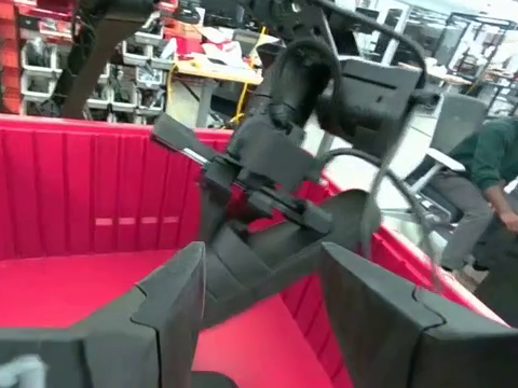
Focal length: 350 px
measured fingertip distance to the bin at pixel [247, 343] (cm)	36.0
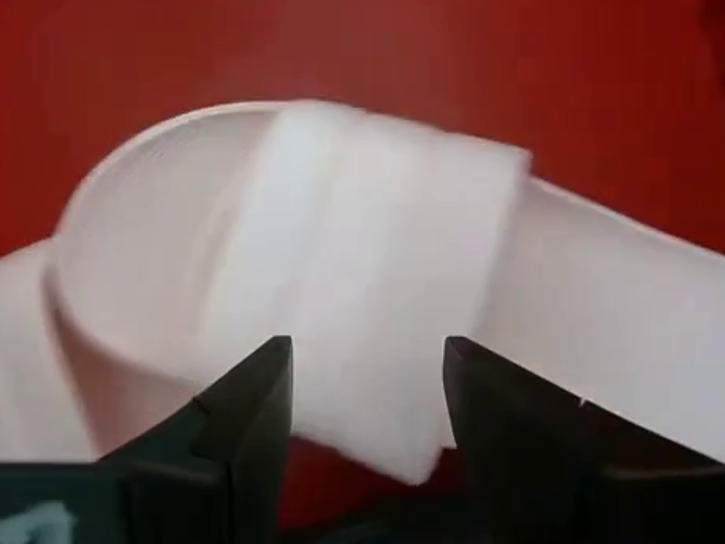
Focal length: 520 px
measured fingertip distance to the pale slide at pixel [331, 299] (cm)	2.9
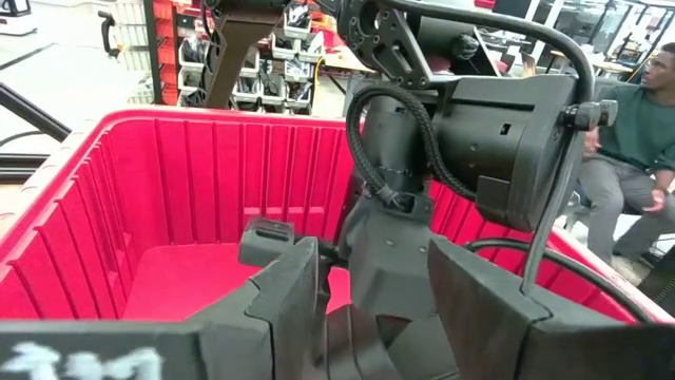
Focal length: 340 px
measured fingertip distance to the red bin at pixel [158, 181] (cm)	39.5
